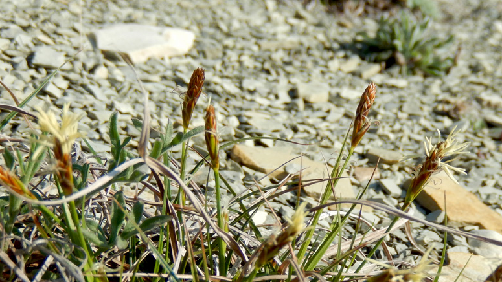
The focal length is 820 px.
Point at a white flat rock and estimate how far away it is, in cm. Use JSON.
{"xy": [143, 41], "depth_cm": 37.1}
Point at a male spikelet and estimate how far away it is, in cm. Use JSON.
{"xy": [61, 143], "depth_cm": 17.0}
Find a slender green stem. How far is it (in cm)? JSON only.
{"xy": [220, 225], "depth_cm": 20.2}
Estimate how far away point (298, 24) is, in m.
0.451
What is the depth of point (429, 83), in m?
0.416
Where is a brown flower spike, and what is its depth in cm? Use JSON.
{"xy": [363, 115], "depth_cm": 19.7}
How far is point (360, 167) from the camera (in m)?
0.328
